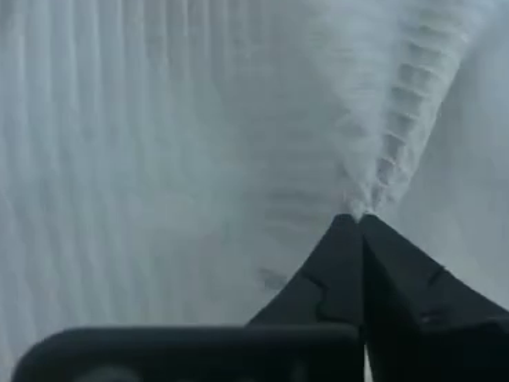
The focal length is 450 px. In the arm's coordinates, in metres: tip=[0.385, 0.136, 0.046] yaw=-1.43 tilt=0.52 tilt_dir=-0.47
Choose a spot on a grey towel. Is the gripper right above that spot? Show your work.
Grey towel: at (373, 186)
Where the gripper would land: (292, 213)
Gap right in the image ≈ 0.033 m
Gap up in the image ≈ 0.010 m
Image right, in the arm's axes = (cos(yaw), sin(yaw)) = (cos(-1.43), sin(-1.43)) = (0.140, -0.990)
Image up, in the arm's axes = (-sin(yaw), cos(yaw)) = (0.990, 0.140)
Move = gap right × image right + gap up × image up = 0.033 × (0.140, -0.990) + 0.010 × (0.990, 0.140) = (0.015, -0.031) m
New position = tip + move = (0.385, 0.136) + (0.015, -0.031) = (0.400, 0.105) m
Length of the move = √(0.015² + (-0.031)²) = 0.034 m
Lined up (within 0.02 m)? 0.034 ≥ 0.02, so no
